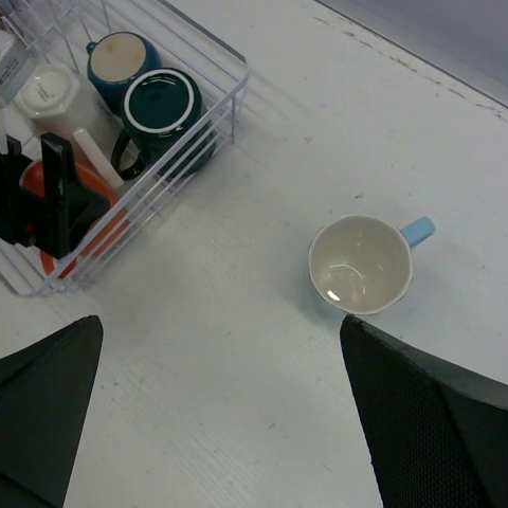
Question: Suppose the arm on whichever side of the frame is closer handles the light blue cup at (362, 265). Is that the right-side arm?
Answer: Yes

Question: Does the navy cup at (118, 59) sit sideways between the light blue cup at (362, 265) and the image's left edge?
Answer: Yes

Question: Is the navy cup at (118, 59) closer to the left or right edge of the photo?
Answer: Left

